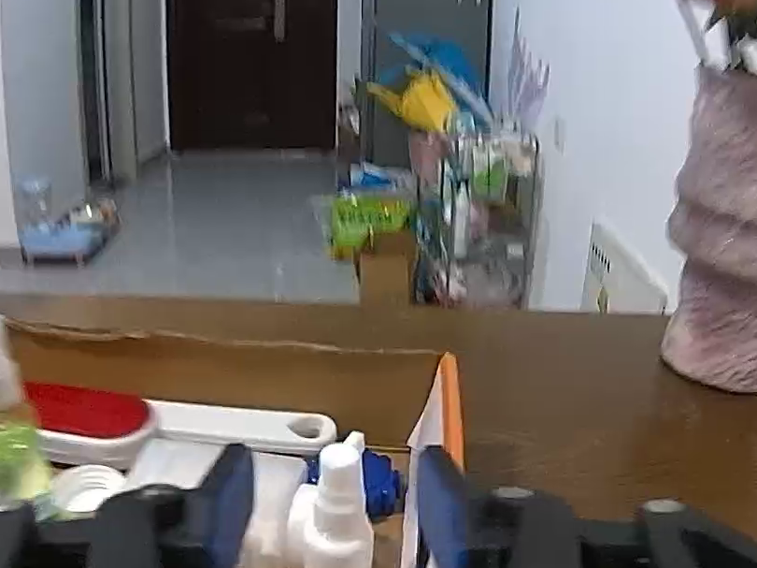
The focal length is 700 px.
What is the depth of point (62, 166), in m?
3.129
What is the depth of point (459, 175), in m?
1.998
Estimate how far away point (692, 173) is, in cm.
45.2
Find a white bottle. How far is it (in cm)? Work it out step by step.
Location: (336, 531)
Edges: (302, 540), (373, 537)
Apparent size = sqrt((373 - 302)^2 + (540 - 537)^2) = 71 px
True size ≈ 2.7 cm
Distance = focal length * true size / apparent size = 700 * 2.7 / 71 = 26.6 cm
